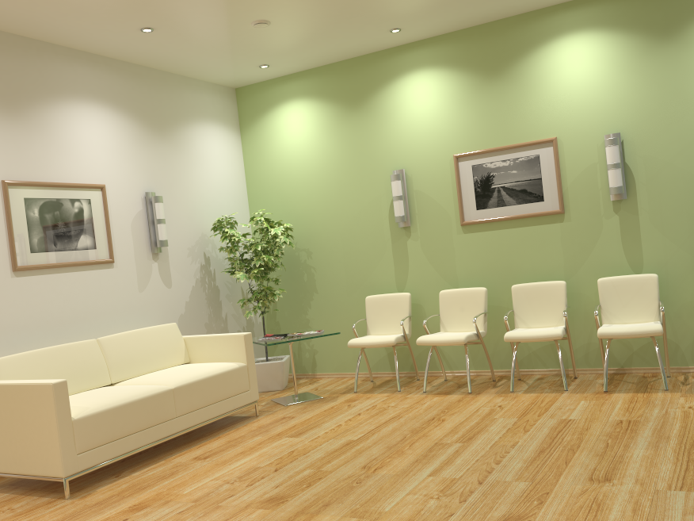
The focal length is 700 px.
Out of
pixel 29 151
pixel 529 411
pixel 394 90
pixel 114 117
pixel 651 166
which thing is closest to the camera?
pixel 529 411

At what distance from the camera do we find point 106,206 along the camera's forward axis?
6.23 meters

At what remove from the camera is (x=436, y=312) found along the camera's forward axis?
23.2 ft

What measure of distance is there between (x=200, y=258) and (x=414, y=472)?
3.88m

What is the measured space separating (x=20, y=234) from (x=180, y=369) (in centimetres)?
165

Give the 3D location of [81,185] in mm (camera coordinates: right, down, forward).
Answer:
(-2259, -639, 6007)

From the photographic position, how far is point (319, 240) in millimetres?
7667

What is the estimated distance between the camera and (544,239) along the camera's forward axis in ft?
21.3

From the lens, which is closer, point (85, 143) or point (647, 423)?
point (647, 423)

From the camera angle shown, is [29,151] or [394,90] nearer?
[29,151]

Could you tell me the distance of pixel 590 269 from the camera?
20.7 ft

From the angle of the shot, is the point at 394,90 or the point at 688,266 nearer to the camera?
the point at 688,266

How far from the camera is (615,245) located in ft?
20.4

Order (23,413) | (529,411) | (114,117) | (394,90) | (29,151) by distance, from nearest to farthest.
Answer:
(23,413) < (529,411) < (29,151) < (114,117) < (394,90)

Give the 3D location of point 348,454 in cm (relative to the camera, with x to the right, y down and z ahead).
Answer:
(1, 130, 468)

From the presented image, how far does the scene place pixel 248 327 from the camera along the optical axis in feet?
25.8

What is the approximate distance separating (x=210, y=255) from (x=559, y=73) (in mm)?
3892

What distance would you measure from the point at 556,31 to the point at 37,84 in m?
4.49

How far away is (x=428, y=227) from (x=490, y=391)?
1.79 meters

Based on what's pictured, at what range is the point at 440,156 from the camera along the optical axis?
694 centimetres

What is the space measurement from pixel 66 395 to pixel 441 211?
3932mm

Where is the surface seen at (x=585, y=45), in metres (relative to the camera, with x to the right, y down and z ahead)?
(2.11, -1.90, 6.23)

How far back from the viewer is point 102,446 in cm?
467
